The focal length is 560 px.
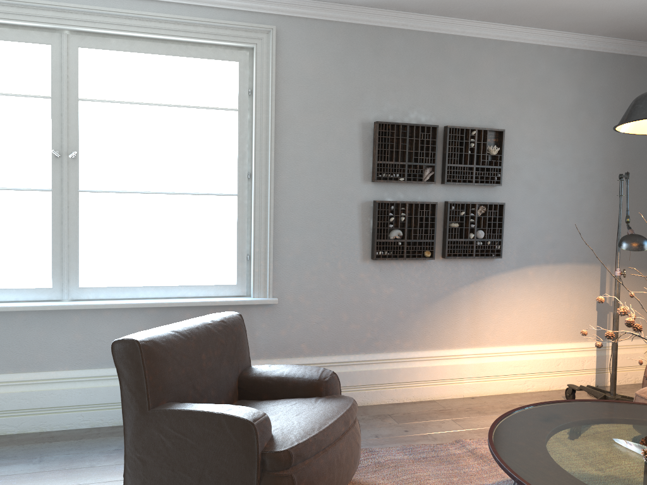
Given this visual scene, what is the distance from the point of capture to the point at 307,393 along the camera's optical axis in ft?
9.02

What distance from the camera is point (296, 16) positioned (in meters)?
3.72

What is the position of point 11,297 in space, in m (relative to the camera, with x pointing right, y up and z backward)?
(-1.88, -0.35, -3.37)

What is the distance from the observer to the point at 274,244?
3.76m

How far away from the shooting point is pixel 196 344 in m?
2.66

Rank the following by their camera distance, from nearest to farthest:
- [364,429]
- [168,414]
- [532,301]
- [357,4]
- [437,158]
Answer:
[168,414] < [364,429] < [357,4] < [437,158] < [532,301]

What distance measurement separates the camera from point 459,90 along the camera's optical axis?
4077mm

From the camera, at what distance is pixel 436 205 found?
13.1 ft

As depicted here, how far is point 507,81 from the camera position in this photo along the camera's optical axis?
4.18 m

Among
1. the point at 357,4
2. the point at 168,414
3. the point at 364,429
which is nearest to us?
the point at 168,414

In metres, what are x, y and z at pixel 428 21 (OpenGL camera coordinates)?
(0.74, 1.53, -3.94)

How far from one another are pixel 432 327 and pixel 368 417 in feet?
2.75

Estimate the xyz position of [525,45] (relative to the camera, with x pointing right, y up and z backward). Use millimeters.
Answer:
(1515, 1450, -4205)

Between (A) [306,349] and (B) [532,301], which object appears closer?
(A) [306,349]

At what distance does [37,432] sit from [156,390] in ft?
4.88

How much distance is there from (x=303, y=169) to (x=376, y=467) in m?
1.92

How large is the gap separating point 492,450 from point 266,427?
2.79ft

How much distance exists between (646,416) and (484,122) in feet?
7.82

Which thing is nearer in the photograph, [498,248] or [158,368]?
[158,368]

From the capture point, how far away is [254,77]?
366 centimetres

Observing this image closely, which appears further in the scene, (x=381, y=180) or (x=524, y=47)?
(x=524, y=47)

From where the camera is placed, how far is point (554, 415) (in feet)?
7.93

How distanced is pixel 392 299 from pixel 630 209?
7.14 ft
